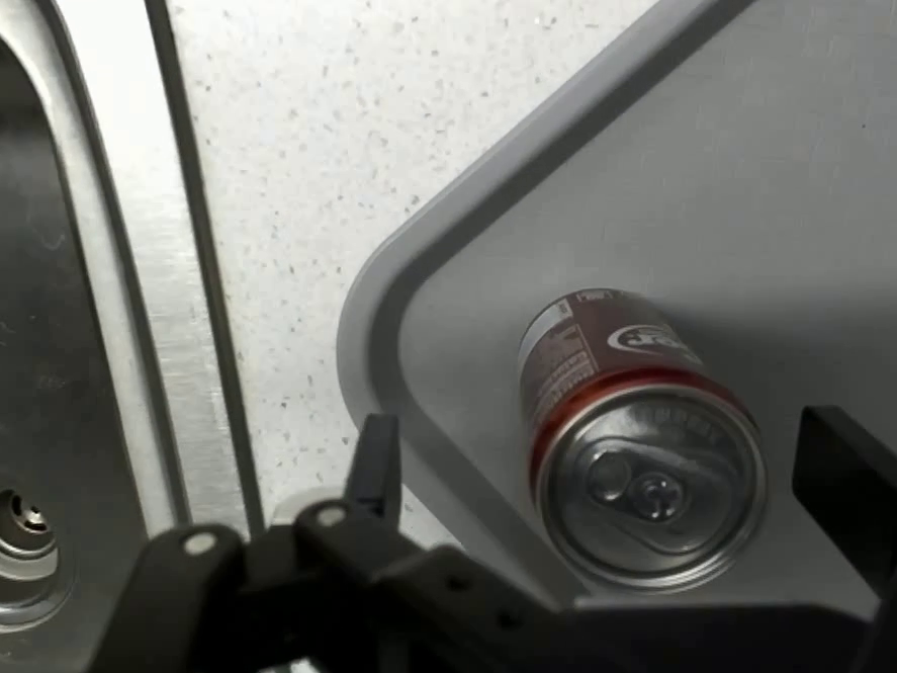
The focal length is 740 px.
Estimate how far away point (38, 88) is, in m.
0.25
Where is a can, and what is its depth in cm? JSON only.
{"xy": [648, 474], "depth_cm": 17.0}
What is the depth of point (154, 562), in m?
0.10
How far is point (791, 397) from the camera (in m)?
0.27
